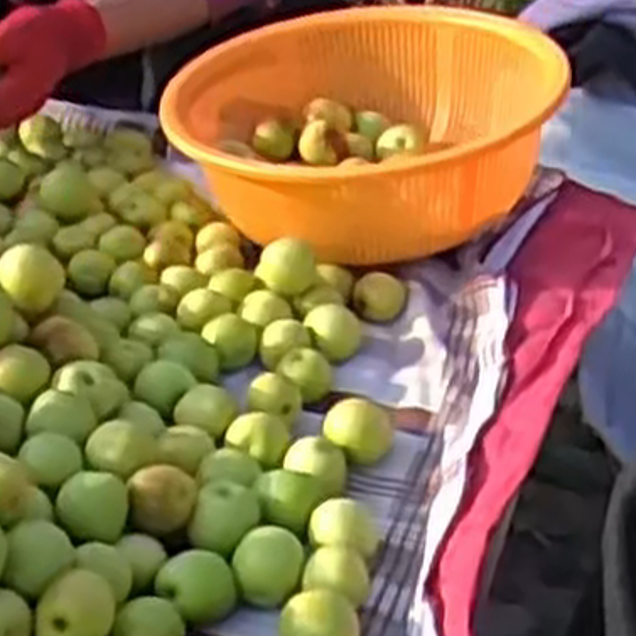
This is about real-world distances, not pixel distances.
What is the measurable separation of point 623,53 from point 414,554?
1142 millimetres

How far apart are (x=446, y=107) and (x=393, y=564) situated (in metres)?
0.472

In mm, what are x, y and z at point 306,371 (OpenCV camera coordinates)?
(-6, 30, 726)

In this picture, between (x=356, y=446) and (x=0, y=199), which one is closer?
(x=356, y=446)

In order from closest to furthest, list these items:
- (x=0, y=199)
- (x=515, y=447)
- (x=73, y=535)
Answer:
1. (x=73, y=535)
2. (x=515, y=447)
3. (x=0, y=199)

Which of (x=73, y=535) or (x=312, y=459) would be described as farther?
(x=312, y=459)

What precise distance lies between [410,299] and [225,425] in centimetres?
18.5

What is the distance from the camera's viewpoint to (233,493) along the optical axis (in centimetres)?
61.3

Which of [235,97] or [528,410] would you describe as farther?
[235,97]

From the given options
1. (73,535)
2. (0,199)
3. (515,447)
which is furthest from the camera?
(0,199)

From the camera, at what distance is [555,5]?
1.664 meters

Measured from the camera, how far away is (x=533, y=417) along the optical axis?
0.665 m

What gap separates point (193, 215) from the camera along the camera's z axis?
2.855ft

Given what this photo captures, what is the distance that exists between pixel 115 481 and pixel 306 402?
0.565 feet

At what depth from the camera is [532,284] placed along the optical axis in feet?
2.700

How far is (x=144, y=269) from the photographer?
812 millimetres

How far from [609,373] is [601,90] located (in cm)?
50.1

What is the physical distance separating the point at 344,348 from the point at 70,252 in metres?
0.191

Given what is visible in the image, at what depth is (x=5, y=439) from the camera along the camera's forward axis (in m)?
0.611

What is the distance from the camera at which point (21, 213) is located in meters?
0.862

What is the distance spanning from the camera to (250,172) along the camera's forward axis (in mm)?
776

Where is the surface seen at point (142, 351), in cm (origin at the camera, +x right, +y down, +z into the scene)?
(-9.6, 1.8, 72.4)

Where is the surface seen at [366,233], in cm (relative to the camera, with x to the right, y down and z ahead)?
(3.1, -5.3, 82.7)
